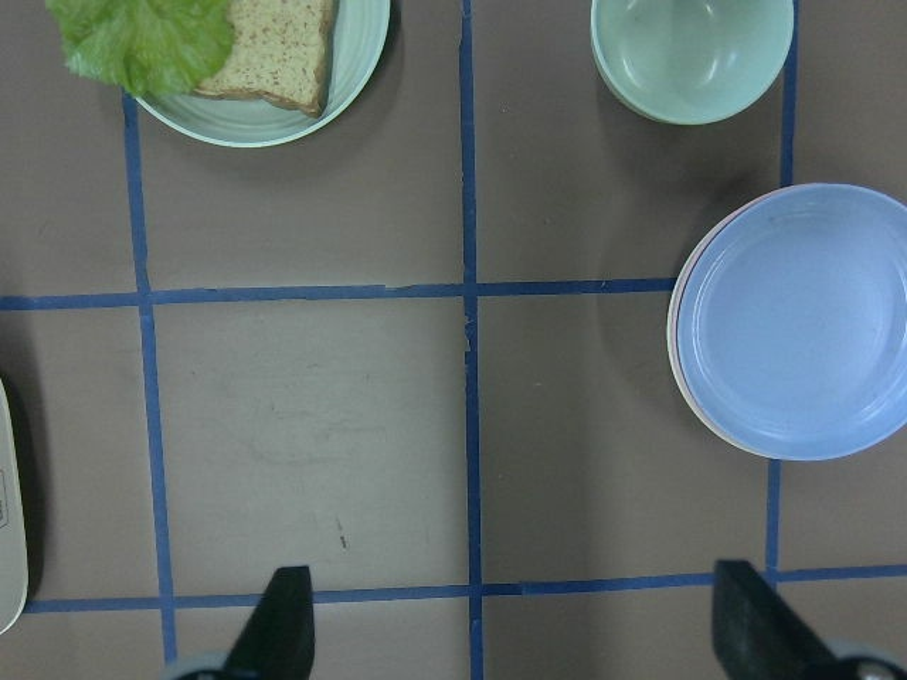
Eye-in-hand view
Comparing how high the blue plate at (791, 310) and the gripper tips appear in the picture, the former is higher.
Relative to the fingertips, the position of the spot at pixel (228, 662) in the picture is lower.
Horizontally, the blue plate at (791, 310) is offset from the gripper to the right.
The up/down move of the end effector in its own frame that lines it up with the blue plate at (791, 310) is 4.3 centimeters up.
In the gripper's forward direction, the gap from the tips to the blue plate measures 35.1 centimeters.
